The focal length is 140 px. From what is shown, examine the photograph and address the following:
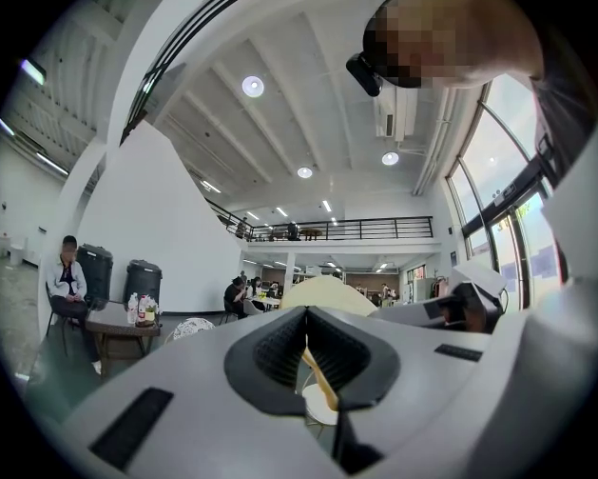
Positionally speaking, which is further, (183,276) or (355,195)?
(355,195)

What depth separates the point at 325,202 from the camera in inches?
258.87

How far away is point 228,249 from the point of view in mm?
4039

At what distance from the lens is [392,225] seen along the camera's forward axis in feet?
15.34

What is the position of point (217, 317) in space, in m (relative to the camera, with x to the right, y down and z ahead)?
(-2.139, 2.049, 3.205)

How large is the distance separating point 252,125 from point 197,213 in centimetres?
389.9

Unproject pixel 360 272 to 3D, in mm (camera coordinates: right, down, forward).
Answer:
(3466, 1887, 7569)

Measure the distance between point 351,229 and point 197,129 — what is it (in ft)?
24.09

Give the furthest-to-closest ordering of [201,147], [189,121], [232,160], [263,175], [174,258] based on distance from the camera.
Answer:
[263,175] → [232,160] → [201,147] → [189,121] → [174,258]

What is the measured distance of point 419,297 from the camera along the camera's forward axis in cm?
405.9

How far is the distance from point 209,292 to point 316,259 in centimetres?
488.2

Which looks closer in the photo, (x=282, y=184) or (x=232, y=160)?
(x=232, y=160)

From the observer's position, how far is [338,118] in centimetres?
376.6

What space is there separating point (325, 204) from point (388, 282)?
541.7cm

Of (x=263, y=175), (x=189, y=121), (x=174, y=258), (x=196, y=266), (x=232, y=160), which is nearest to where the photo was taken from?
(x=174, y=258)

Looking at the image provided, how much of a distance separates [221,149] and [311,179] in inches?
172.33

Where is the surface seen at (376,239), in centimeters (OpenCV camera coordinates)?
(267.5, 0.7, 461.4)

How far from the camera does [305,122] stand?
408.5 cm

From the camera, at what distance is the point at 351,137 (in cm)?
423.4

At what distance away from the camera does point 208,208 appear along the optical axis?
133.20 inches

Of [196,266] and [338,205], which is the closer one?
[196,266]

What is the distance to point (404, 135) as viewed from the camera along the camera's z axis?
3.22 meters

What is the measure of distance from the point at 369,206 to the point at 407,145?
2.59 metres
